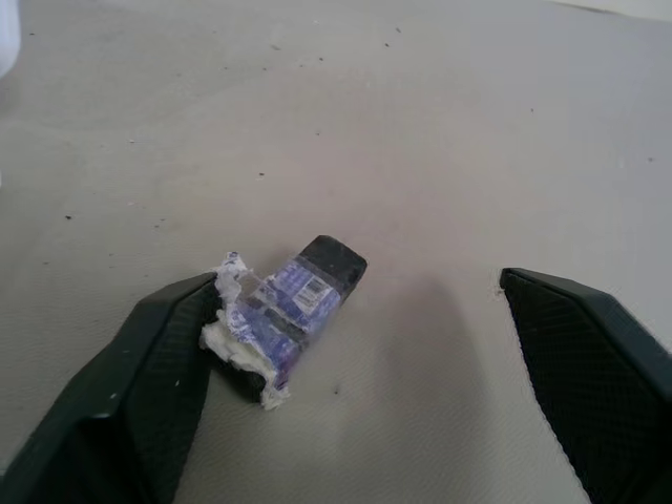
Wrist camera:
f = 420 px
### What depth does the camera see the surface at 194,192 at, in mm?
119 millimetres.

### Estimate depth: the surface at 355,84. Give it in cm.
Approximately 16.5 centimetres.

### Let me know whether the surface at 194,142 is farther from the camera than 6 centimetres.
yes

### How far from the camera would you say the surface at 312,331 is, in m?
Close to 0.090 metres.

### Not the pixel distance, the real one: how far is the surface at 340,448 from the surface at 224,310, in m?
The distance is about 0.038 metres.

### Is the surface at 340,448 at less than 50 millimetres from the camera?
no

